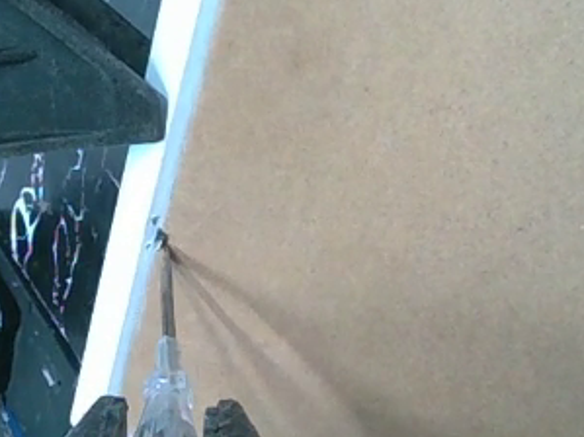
front-most of the spot at pixel (407, 82), the spot at pixel (6, 112):
The spot at pixel (407, 82)
front-most of the spot at pixel (530, 47), the spot at pixel (317, 34):
The spot at pixel (530, 47)
front-most of the spot at pixel (8, 2), the spot at pixel (518, 121):
The spot at pixel (518, 121)
camera-to-spot at pixel (170, 162) distance:
217 mm
